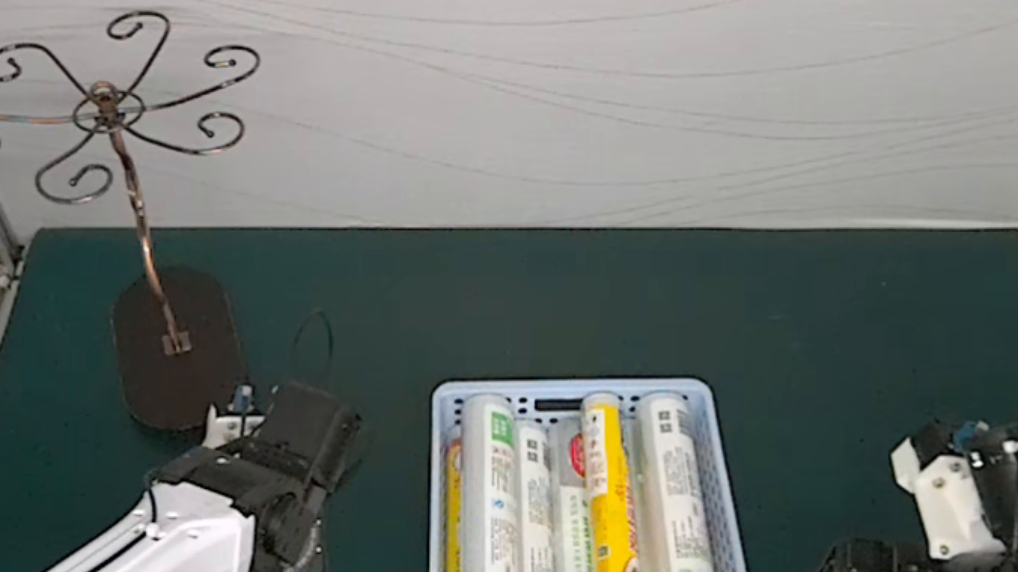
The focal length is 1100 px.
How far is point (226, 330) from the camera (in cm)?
112.4
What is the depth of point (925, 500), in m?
0.698
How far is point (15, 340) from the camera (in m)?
1.149
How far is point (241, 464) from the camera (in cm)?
67.5
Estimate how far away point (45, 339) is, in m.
1.136
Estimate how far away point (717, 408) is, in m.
0.991
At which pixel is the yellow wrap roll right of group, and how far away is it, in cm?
(452, 449), 101.9 cm
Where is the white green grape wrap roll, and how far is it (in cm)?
(542, 453), 100.8 cm
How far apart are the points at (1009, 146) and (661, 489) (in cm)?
58.9
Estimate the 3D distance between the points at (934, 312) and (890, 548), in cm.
56.8
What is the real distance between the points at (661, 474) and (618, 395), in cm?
9.7
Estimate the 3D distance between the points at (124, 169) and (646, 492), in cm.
53.7
